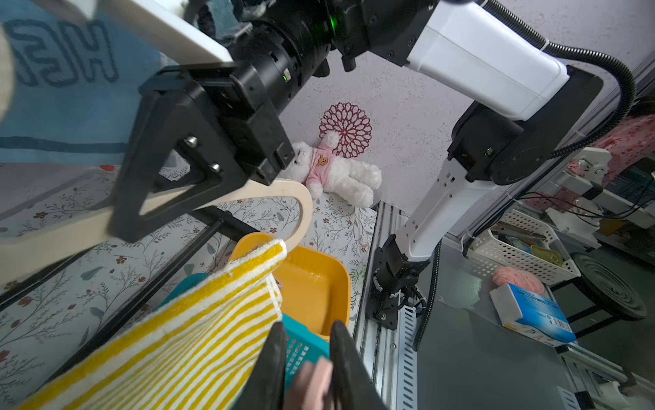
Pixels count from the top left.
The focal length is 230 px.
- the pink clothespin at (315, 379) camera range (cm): 6.9
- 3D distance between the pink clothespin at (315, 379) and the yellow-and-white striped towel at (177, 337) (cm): 15.6
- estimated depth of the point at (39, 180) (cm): 48.6
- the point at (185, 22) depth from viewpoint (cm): 11.7
